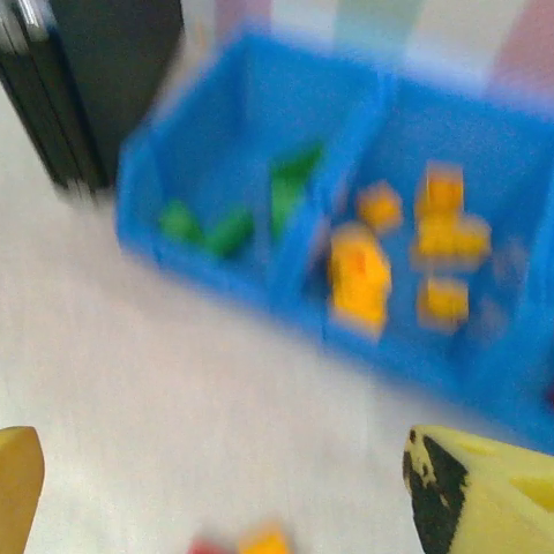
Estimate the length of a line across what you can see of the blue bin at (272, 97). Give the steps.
Real span ≈ 24.2 cm
Edge pixels: (335, 349), (457, 95)
Span in the image = sqrt((457 - 335)^2 + (349 - 95)^2) = 282 px
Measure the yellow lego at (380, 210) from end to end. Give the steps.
Real span ≈ 5.0 cm
Edge pixels: (369, 187), (390, 230)
Span in the image = sqrt((390 - 369)^2 + (230 - 187)^2) = 48 px
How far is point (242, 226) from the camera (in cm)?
41.5
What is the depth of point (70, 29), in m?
0.327
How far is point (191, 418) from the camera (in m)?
0.361
